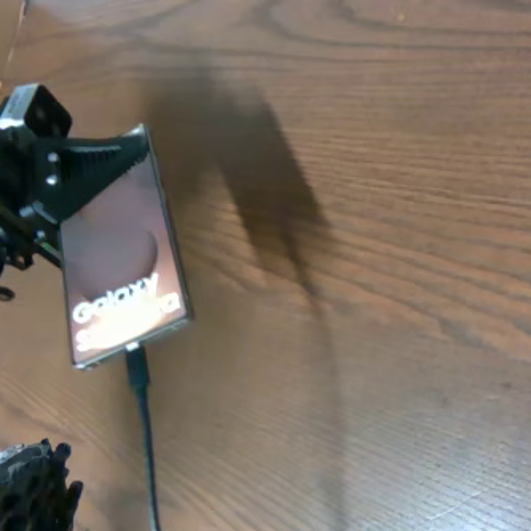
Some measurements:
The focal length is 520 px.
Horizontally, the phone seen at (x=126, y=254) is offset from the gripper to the left.
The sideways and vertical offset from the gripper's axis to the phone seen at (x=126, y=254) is 4.4 inches left and 1.7 inches down.
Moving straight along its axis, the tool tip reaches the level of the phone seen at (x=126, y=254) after 8.6 inches.
